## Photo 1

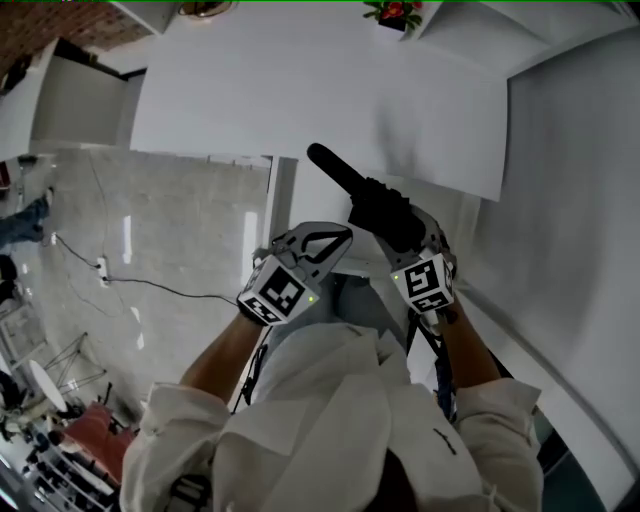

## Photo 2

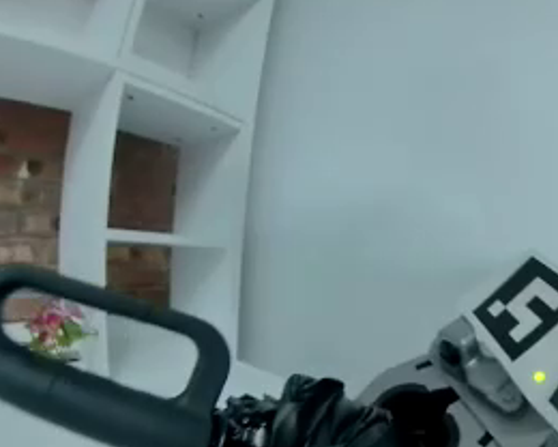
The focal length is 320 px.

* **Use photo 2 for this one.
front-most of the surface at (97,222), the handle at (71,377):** The handle at (71,377)
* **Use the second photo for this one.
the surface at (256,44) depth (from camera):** 74.9 centimeters
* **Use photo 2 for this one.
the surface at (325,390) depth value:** 13.8 centimeters
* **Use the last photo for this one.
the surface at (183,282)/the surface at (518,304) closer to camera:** The surface at (518,304)
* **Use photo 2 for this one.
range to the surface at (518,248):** 50.3 centimeters
